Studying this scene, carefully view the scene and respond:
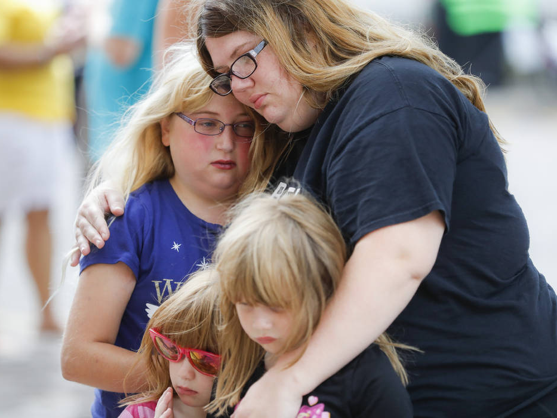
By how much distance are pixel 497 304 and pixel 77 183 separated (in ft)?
40.0

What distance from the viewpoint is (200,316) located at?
10.8 feet

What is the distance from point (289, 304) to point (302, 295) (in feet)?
0.11

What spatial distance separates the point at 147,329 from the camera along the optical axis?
3393 millimetres

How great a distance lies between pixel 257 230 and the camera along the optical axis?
9.66 ft

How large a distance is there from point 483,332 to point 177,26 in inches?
102

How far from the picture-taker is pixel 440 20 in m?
19.0

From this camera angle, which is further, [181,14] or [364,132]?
[181,14]

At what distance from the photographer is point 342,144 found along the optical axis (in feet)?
9.84

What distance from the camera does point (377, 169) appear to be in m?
2.82

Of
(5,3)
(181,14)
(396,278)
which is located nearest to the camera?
(396,278)

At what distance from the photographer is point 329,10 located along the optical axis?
3348mm

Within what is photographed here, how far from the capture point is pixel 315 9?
3307 mm

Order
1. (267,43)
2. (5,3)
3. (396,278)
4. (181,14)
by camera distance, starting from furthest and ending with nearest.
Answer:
1. (5,3)
2. (181,14)
3. (267,43)
4. (396,278)

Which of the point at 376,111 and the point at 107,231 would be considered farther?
the point at 107,231

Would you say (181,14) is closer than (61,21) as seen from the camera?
Yes

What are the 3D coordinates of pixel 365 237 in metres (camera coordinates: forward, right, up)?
(2.82, 0.16, -0.05)

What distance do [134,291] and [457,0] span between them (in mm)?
15415

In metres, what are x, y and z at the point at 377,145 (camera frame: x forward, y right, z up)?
(2.84, 0.19, 0.12)

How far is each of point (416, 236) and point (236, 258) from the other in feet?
1.24

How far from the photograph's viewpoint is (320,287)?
290 centimetres

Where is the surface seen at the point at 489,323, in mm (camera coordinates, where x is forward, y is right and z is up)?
(3110, 439, -239)

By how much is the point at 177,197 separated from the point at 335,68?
902 mm
